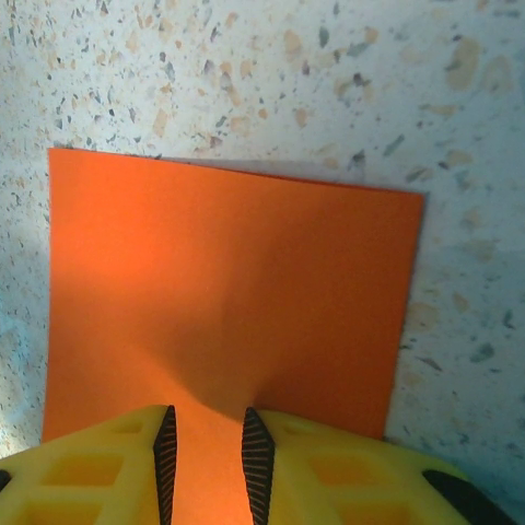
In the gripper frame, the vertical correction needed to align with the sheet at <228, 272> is 3 cm up.
